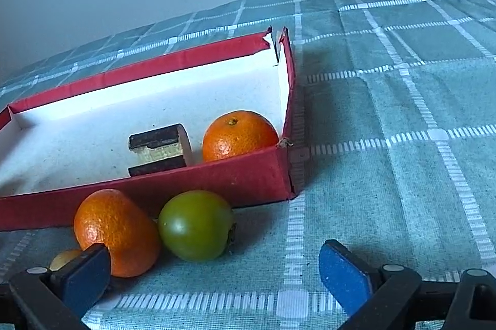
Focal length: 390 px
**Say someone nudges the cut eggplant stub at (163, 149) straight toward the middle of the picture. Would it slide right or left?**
right

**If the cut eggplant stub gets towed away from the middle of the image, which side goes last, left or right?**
right

